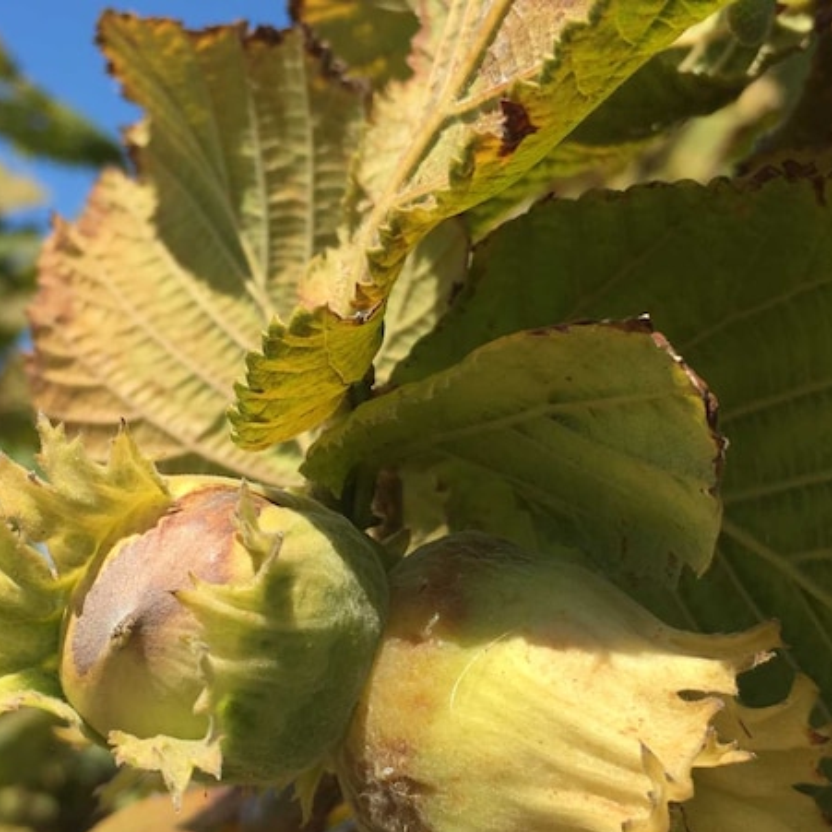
Prompt: What's the depth to the green hazelnut husk seen at column 225, row 635 (mm)?
Response: Looks like 136 mm.

Prompt: How far does the surface at column 639, row 222 lie from the point of view of this shot (mm)?
Response: It's about 160 mm away.

Prompt: Depth reading at the surface at column 491, row 683 (mm)?
Response: Depth: 138 mm.

Prompt: Depth to the surface at column 202, row 720, please. Use mm.
Response: The camera is 139 mm from the surface at column 202, row 720.

Prompt: Can you tell how far the surface at column 810, row 216 is from the camera (mm)?
Response: 154 mm or so.

